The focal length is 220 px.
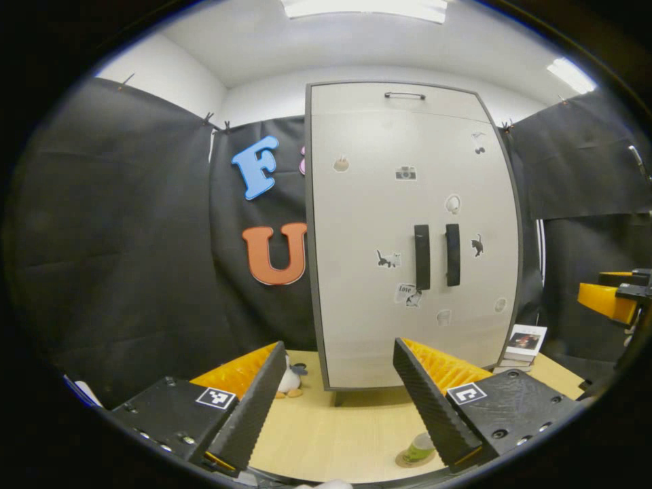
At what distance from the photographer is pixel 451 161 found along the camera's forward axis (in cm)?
39.3

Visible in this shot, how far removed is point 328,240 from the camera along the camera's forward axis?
0.425 meters

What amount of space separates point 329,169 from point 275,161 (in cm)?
64.1

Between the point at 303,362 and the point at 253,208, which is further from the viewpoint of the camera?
the point at 253,208

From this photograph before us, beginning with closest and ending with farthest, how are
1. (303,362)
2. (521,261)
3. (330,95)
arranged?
1. (521,261)
2. (330,95)
3. (303,362)

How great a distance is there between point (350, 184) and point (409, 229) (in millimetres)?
156

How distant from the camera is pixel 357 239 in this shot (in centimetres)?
41.8

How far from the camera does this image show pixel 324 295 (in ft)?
1.397

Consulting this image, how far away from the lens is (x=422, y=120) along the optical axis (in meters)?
0.401

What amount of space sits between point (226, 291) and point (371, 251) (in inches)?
33.20

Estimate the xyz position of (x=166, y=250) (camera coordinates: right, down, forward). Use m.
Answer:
(-0.638, 0.022, 0.692)

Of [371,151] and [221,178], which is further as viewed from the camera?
[221,178]

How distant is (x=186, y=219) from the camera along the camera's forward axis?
79.8cm

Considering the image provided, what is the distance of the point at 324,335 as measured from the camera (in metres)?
0.427

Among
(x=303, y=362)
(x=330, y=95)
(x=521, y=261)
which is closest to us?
(x=521, y=261)

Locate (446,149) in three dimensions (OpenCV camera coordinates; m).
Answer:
(0.269, -0.248, 0.394)

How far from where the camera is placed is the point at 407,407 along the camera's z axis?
0.435 m

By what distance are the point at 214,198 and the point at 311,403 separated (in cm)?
105.2

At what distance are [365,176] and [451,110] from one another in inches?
13.71

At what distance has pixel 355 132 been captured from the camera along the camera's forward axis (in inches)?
16.52

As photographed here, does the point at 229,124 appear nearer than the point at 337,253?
No

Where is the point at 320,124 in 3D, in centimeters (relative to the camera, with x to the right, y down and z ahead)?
(-1.8, -31.3, 43.0)

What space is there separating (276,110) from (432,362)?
1.293 meters
